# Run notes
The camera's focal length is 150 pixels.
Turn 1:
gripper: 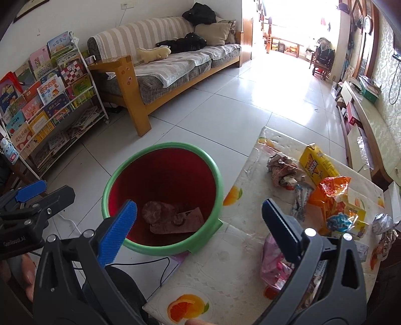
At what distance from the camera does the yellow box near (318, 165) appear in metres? 0.270 meters
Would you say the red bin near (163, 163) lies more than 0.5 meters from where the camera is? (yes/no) no
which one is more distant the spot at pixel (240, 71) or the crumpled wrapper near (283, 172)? the spot at pixel (240, 71)
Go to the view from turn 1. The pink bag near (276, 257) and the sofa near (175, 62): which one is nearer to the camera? the pink bag
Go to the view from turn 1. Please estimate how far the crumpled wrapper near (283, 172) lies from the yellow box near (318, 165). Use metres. 0.101 meters
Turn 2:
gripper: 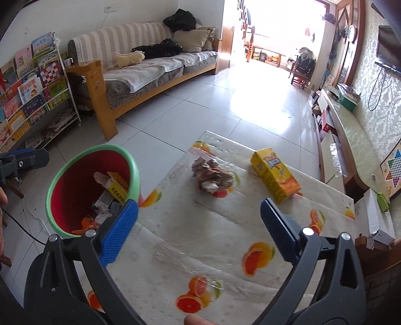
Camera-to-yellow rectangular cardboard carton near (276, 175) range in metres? 0.300 meters
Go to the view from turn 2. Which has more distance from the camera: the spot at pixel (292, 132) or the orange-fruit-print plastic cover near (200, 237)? the spot at pixel (292, 132)
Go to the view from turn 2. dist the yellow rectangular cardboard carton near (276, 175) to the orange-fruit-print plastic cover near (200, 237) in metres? 0.199 meters
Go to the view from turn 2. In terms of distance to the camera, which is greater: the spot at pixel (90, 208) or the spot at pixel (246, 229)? the spot at pixel (90, 208)
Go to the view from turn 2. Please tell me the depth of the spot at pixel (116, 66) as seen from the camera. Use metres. 1.201 meters
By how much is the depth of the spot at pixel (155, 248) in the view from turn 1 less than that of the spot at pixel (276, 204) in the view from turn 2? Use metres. 0.093 meters
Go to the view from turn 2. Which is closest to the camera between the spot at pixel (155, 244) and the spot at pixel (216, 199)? the spot at pixel (155, 244)
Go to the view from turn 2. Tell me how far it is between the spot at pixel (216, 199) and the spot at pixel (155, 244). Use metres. 0.145 meters
